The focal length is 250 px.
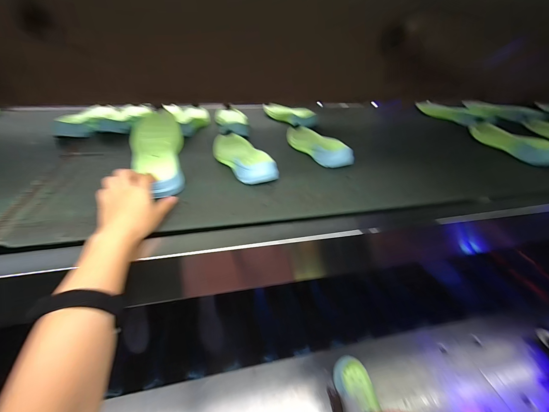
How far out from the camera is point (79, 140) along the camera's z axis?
0.632 m

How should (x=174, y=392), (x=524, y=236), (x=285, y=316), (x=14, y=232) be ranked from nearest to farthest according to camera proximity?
1. (x=14, y=232)
2. (x=174, y=392)
3. (x=285, y=316)
4. (x=524, y=236)

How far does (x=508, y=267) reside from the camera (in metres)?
1.078

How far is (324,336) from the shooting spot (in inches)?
29.06

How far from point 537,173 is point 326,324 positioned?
2.573ft

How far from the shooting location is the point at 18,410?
17.6cm

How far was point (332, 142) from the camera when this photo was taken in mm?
607

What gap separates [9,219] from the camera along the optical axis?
0.388 m

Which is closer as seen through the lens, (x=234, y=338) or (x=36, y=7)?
(x=36, y=7)

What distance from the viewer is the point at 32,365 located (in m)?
0.199

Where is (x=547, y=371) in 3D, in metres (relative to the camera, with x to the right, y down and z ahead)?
(0.689, 0.415, 0.630)

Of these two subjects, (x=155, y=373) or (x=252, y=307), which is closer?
(x=155, y=373)

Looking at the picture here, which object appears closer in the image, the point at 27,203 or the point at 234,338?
the point at 27,203

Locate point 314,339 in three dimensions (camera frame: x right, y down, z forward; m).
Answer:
(0.117, 0.386, 0.723)

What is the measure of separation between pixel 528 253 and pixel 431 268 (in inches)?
25.19

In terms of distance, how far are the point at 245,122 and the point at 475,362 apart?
2.909 feet

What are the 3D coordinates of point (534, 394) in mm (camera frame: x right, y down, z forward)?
(618, 448, 595)

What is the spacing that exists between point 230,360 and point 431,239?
73.8 centimetres

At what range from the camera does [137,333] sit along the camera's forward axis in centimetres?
67.9

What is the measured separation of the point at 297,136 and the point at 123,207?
475 mm

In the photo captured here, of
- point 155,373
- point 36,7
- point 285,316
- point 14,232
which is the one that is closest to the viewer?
point 14,232

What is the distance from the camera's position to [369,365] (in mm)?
634

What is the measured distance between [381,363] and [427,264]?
381 millimetres
